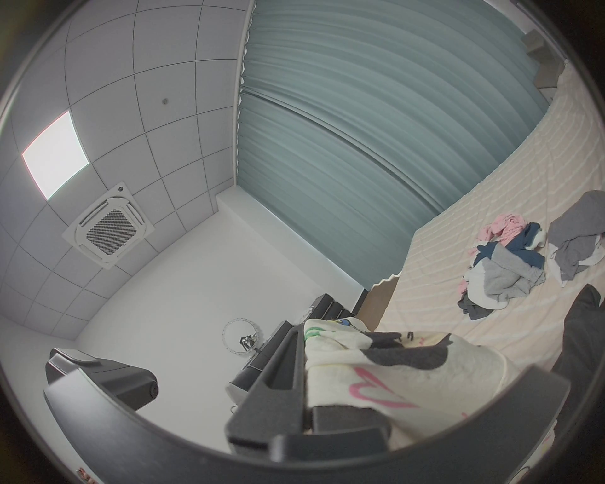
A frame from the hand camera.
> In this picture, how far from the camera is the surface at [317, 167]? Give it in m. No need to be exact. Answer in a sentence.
The range from the camera to the surface at [317, 167] is 1.67m.
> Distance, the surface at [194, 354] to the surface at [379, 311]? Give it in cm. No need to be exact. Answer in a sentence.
The segment joining the surface at [194, 354] and the surface at [379, 311] has a length of 247cm.
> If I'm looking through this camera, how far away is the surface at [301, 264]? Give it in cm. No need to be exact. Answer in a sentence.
Seen from the camera, the surface at [301, 264] lies at a depth of 236cm.
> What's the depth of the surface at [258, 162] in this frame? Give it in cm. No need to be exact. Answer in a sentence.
Looking through the camera, the surface at [258, 162] is about 213cm away.
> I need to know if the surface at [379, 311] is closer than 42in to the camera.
nope
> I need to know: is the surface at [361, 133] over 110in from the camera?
nope
